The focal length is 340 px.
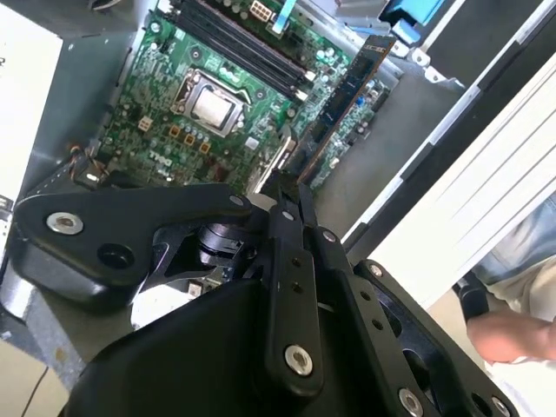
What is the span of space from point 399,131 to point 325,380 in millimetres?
292

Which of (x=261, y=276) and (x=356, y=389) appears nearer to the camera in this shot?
(x=356, y=389)

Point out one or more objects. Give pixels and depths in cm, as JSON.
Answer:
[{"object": "thin dark strip", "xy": [340, 99], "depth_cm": 16.3}]

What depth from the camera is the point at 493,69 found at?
0.728 feet

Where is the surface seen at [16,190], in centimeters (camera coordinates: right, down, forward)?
(-19.4, -1.3, 25.3)

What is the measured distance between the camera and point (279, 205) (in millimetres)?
132

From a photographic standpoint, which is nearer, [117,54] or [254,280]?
[254,280]

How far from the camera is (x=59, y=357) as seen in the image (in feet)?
0.207

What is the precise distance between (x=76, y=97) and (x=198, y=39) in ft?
0.422

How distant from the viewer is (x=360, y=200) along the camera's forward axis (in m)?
0.325

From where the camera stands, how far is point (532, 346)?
0.637 metres

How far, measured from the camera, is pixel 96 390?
0.050 meters

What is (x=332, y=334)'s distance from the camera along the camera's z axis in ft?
0.273

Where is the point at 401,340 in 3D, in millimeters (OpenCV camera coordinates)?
(37, 39, 100)

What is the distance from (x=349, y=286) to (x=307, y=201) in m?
0.058

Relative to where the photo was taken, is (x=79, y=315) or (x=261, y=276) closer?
(x=79, y=315)

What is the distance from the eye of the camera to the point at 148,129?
0.375 meters

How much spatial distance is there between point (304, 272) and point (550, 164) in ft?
1.649
